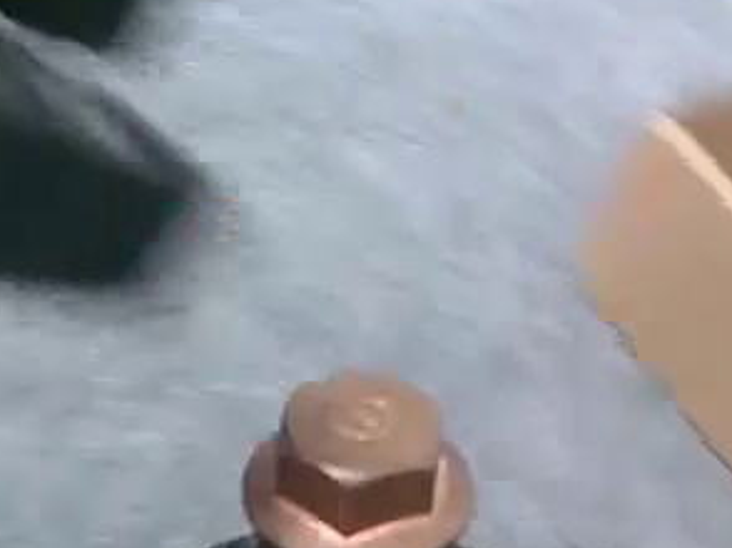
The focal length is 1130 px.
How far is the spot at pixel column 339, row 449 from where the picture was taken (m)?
0.102

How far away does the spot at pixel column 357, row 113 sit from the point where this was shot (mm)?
395

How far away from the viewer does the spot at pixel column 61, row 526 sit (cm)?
26.8

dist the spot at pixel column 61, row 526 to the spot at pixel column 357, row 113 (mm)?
185

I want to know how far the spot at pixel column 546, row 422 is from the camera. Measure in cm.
32.7

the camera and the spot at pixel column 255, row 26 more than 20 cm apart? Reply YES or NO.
YES.

